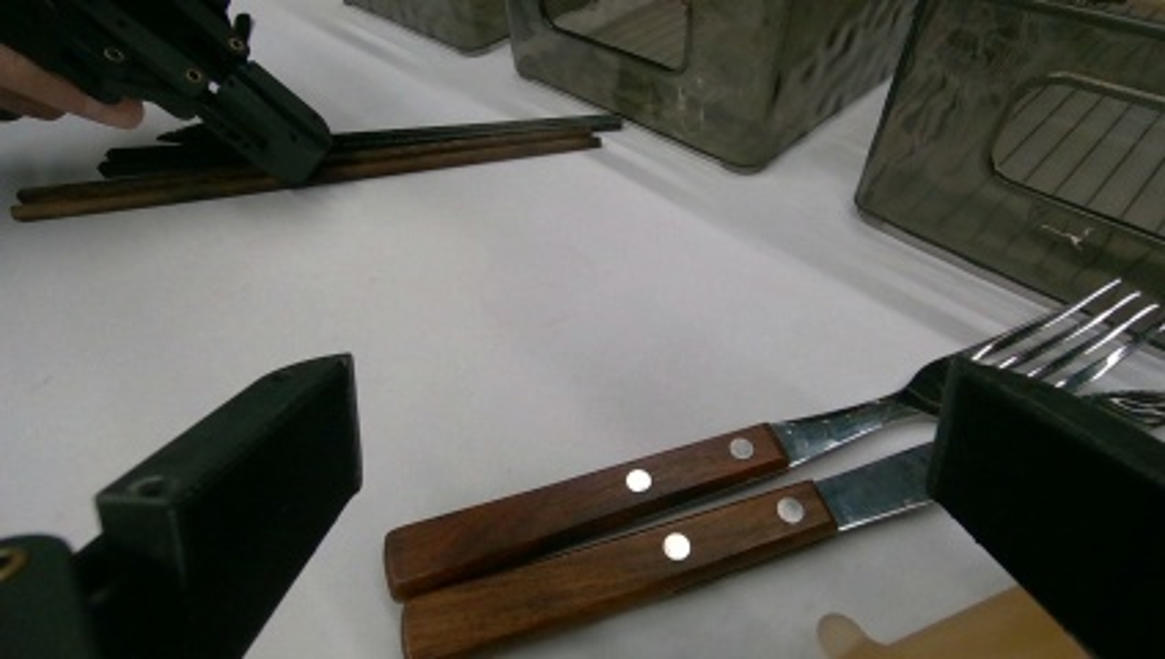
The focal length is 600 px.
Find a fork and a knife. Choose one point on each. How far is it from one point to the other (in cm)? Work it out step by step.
Fork: pixel (460, 545), depth ≈ 13.3 cm
Knife: pixel (564, 591), depth ≈ 12.5 cm
Offset in the image plane ≈ 2.5 cm
Depth offset = 13.3 − 12.5 = 0.8 cm
Straight-line distance = √(offset in the image plane² + depth offset²) = √(2.5² + 0.8²) = 2.6 cm
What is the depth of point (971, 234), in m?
0.185
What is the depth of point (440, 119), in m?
0.282
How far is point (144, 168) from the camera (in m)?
0.267
